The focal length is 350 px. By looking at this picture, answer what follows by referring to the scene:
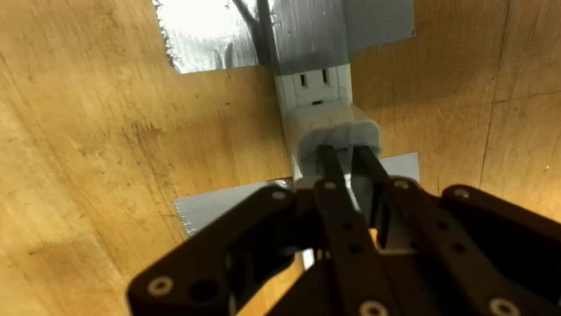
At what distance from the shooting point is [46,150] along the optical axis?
0.777 ft

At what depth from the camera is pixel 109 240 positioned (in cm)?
27.6

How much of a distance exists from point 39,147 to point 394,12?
24.4cm

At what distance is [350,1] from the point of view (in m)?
0.206

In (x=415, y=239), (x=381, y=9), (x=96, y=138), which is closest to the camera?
(x=415, y=239)

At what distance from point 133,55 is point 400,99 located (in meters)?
0.174

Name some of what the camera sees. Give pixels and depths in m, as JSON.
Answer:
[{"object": "unused socket", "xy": [316, 86], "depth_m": 0.202}]

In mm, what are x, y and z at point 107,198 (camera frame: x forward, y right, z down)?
(258, -126, 30)

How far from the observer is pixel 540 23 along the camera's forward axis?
22.0cm

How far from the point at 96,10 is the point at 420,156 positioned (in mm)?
235

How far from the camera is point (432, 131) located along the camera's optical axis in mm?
252

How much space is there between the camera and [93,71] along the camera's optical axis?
21.4 cm

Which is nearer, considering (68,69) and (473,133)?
(68,69)

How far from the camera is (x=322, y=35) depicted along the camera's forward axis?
0.619ft

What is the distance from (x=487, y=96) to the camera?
0.790 feet

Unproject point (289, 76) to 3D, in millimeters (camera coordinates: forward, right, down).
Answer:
(198, 5, -47)

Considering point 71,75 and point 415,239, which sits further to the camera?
point 71,75

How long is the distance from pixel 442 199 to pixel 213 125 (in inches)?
6.25
